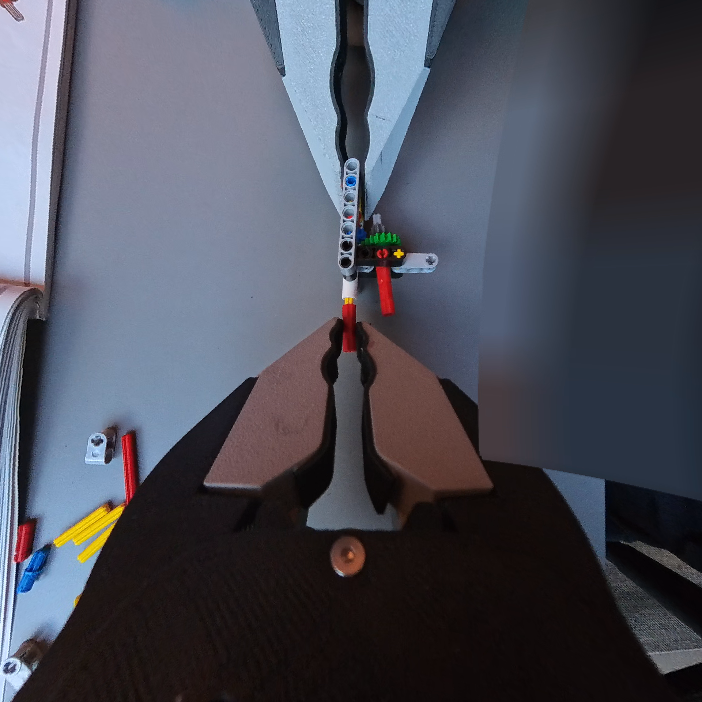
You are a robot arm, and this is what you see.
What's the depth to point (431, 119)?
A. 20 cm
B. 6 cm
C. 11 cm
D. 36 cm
A.
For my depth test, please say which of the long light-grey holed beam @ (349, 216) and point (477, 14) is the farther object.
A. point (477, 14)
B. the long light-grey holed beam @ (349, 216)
A.
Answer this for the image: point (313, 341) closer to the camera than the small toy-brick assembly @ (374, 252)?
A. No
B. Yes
B.
